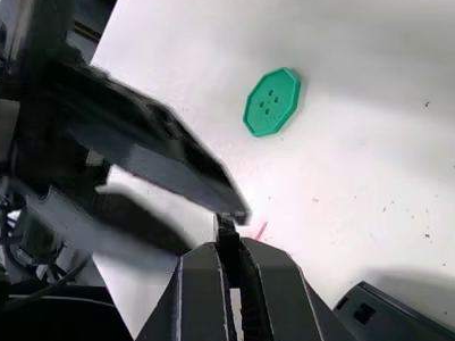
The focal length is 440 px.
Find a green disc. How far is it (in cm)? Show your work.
Position in the image: (270, 106)
Endpoints: (250, 131), (294, 73)
Apparent span = sqrt((294 - 250)**2 + (131 - 73)**2) = 73 px
Real span ~ 4.6 cm
Distance from the camera = focal length * real span / apparent span = 440 * 4.6 / 73 = 27.7 cm
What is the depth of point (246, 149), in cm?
30.1
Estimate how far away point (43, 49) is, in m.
0.127
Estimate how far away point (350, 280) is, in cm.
21.3
